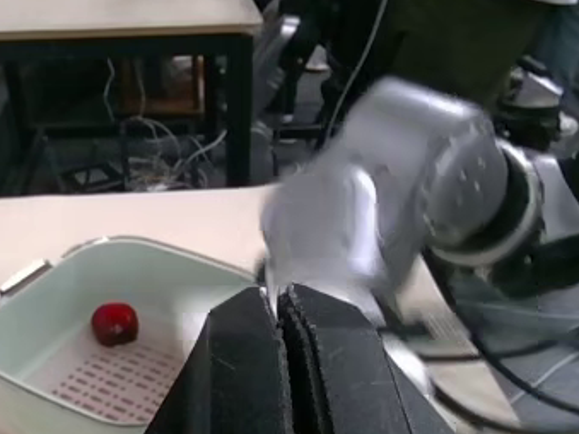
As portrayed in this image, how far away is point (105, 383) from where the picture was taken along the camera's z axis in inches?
15.78

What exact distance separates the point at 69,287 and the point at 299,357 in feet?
1.26

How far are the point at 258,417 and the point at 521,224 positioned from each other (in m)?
0.31

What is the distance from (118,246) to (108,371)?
0.299 ft

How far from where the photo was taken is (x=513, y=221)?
35.1 centimetres

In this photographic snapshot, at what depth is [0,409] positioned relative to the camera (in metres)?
0.35

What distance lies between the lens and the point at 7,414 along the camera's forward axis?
35.1 cm

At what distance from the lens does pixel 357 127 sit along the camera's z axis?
296 mm

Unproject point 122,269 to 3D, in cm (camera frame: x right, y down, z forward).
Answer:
(-11.9, 3.7, 46.7)

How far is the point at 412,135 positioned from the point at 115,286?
264 millimetres

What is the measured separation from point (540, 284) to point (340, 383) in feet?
1.14

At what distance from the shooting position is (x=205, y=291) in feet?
1.48

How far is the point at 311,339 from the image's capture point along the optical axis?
7.7cm

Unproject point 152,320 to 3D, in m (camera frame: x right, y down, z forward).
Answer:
(-0.094, 0.071, 0.452)

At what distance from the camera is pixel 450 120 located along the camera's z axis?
29.0 cm

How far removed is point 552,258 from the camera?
0.38 meters

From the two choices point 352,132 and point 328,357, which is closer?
point 328,357

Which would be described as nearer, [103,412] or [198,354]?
[198,354]

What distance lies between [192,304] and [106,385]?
3.33 inches

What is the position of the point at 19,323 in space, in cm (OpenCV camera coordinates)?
(-16.4, 6.5, 39.0)
